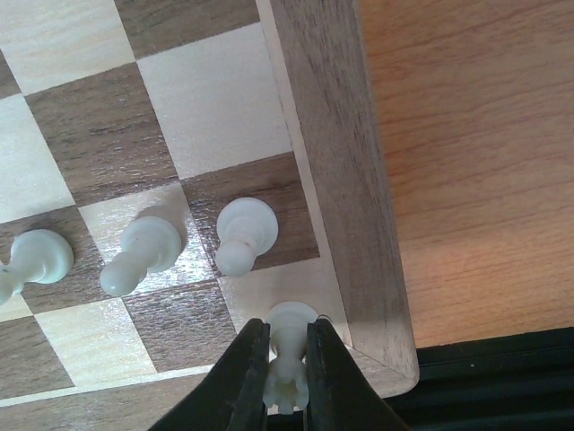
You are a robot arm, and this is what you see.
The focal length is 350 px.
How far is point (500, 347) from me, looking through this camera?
The camera is 16 cm from point (500, 347).
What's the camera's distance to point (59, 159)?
Depth: 9 cm.
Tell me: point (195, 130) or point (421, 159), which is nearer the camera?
Point (195, 130) sits closer.
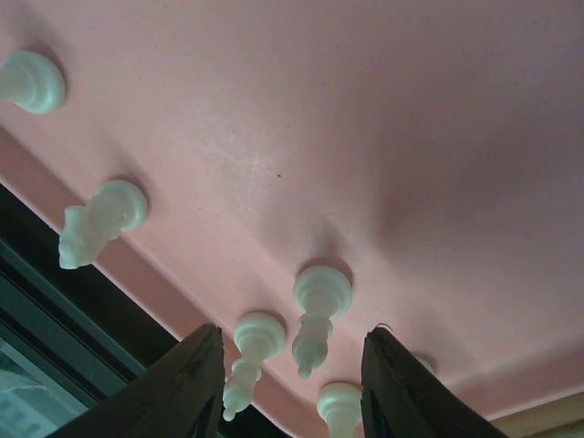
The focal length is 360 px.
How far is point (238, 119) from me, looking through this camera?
The camera is 10 cm from point (238, 119).
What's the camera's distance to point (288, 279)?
Depth: 12 cm.
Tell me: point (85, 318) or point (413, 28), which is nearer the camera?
Point (413, 28) sits closer.
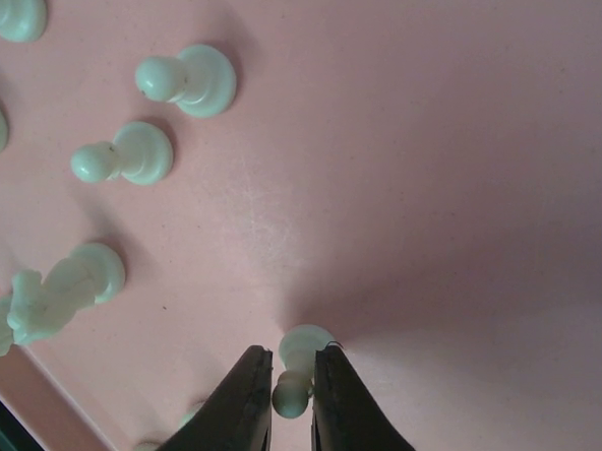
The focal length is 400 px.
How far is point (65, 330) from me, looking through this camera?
The camera is 13 cm from point (65, 330).
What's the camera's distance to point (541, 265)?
Depth: 9 cm.
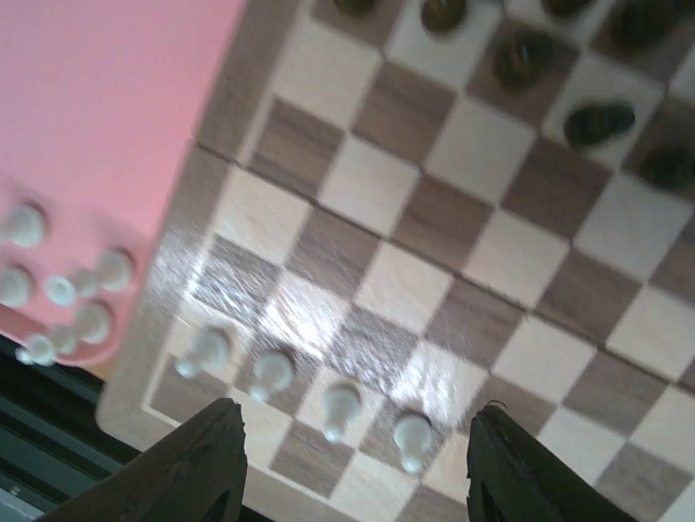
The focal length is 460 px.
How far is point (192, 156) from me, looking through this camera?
The camera is 18 cm from point (192, 156).
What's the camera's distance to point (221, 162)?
Depth: 18 cm.
